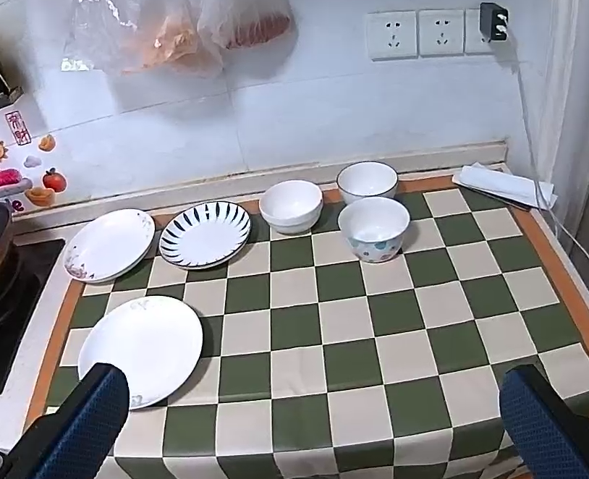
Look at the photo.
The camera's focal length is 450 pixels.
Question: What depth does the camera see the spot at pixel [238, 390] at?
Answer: Approximately 580 mm.

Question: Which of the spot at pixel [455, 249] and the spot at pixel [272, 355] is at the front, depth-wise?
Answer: the spot at pixel [272, 355]

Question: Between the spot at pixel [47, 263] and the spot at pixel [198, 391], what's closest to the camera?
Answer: The spot at pixel [198, 391], by the look of it.

